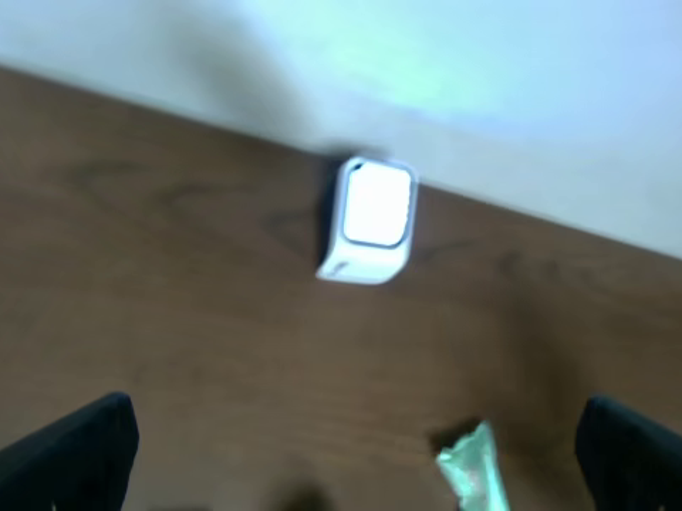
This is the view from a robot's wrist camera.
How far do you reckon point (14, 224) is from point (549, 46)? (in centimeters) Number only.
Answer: 50.5
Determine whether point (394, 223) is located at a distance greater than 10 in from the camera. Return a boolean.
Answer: True
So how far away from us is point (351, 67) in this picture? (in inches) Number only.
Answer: 17.4
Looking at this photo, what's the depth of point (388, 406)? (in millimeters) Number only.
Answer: 514
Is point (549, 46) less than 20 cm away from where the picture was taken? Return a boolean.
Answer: False
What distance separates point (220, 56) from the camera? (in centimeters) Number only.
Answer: 43.8
